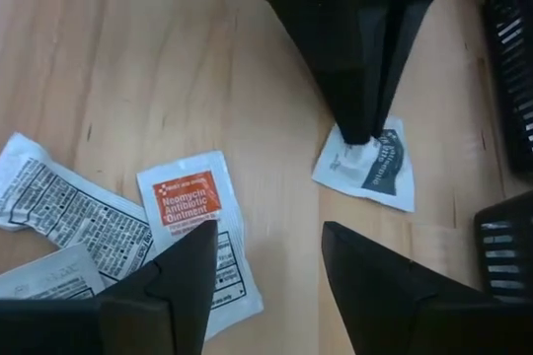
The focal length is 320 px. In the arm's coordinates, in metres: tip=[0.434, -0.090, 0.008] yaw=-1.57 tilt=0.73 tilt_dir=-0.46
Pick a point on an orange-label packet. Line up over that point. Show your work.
Orange-label packet: pixel (188, 201)
Spot straight below the gripper: (251, 236)
Gap right in the picture ≈ -0.026 m
Gap up in the picture ≈ 0.011 m
Picture right, in the arm's axes = (cos(yaw), sin(yaw)) = (cos(-1.57), sin(-1.57)) = (0.001, -1.000)
Picture up, in the arm's axes = (-sin(yaw), cos(yaw)) = (1.000, 0.001)
Move = gap right · picture right + gap up · picture up = -0.026 · (0.001, -1.000) + 0.011 · (1.000, 0.001) = (0.011, 0.026) m
Goal = tip + move = (0.434, -0.090) + (0.011, 0.026) = (0.445, -0.064) m
Distance to move = √(0.011² + 0.026²) = 0.028 m
Lined up to begin with (within 0.02 m)? 0.028 ≥ 0.02, so no
